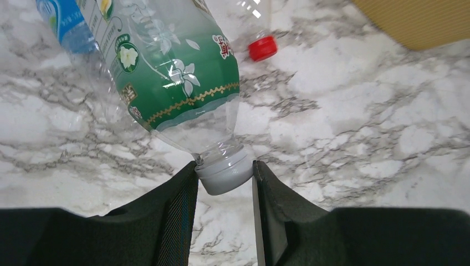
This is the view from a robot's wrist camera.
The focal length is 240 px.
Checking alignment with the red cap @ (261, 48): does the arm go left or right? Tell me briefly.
My answer: right.
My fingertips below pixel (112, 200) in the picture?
No.
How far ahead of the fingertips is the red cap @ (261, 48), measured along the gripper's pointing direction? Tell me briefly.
Roughly 0.154 meters ahead of the tips.
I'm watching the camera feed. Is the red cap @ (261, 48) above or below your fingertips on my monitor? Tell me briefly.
In the photo, the red cap @ (261, 48) is above the fingertips.
